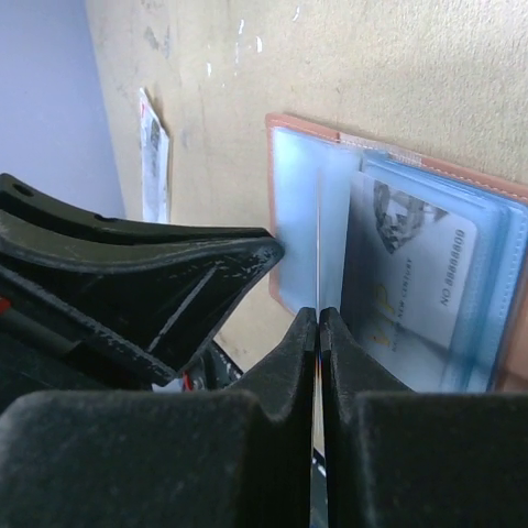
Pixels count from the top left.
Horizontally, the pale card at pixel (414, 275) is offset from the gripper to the right.
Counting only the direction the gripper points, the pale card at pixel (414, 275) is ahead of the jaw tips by 0.7 cm.
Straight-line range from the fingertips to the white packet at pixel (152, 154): 32.9 cm.
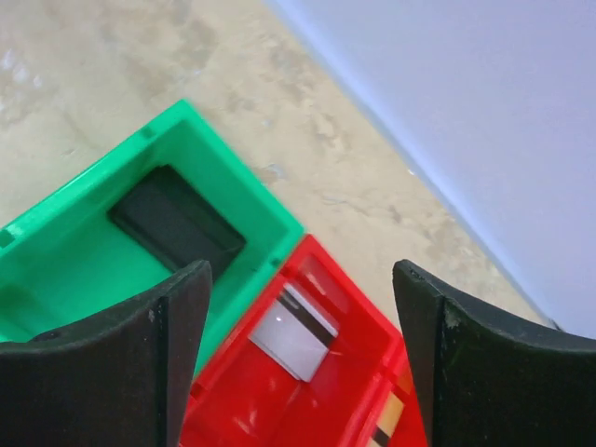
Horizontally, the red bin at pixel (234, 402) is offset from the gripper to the left.
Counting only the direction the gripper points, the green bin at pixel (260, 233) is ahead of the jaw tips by 9.0 cm.
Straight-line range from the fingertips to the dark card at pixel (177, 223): 16.4 cm.
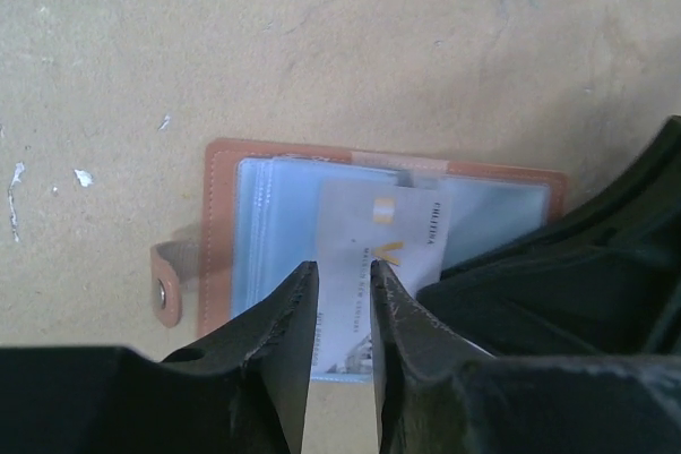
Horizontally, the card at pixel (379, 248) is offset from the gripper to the right.
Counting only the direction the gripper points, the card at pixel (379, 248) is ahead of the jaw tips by 2.6 cm.
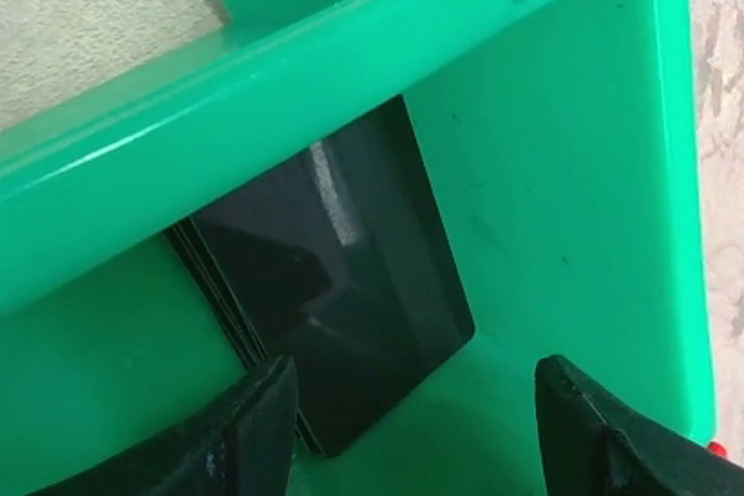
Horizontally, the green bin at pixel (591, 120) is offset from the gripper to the right.
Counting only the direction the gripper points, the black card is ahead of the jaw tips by 2.6 cm.
